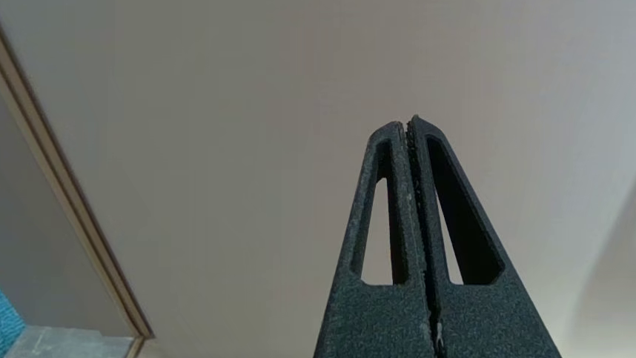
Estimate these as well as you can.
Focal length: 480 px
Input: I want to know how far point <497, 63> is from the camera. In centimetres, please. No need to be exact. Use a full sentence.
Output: From the lens, point <497, 63> is about 47 centimetres away.
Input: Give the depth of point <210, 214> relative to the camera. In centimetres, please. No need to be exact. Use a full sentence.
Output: The z-distance from the camera to point <210, 214> is 66 centimetres.
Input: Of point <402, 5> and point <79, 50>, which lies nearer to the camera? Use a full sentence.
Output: Looking at point <402, 5> and point <79, 50>, the camera sits closer to point <402, 5>.
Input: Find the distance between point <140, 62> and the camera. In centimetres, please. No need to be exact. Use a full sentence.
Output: Point <140, 62> lies at roughly 53 centimetres from the camera.
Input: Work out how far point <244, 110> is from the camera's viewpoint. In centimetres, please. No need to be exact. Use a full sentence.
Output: The depth of point <244, 110> is 55 centimetres.
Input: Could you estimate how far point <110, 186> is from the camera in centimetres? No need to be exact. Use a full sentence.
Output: The distance from the camera to point <110, 186> is 65 centimetres.
